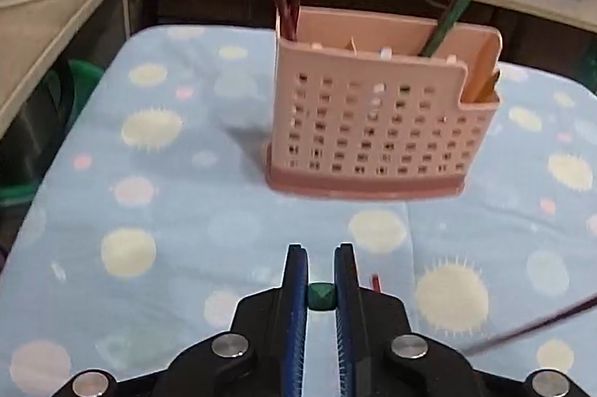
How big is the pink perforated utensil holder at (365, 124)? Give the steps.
Physical size: about 16.1 cm
Opposite edges: (377, 198), (393, 15)
Apparent size = sqrt((393 - 377)^2 + (198 - 15)^2) = 184 px
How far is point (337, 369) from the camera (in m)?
0.29
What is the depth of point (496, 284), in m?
0.35
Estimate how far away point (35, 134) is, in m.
0.59
